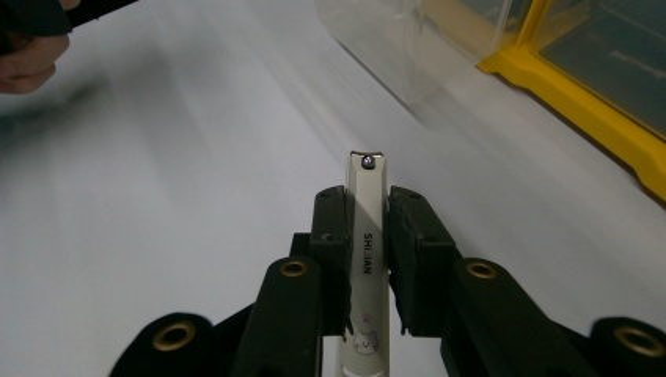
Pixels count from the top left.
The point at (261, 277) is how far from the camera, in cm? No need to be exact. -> 20
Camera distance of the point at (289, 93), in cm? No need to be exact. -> 26
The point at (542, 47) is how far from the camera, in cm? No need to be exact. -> 21
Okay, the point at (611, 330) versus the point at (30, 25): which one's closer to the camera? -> point at (611, 330)
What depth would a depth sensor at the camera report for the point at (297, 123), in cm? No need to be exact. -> 25
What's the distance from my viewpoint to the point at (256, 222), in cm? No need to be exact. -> 21
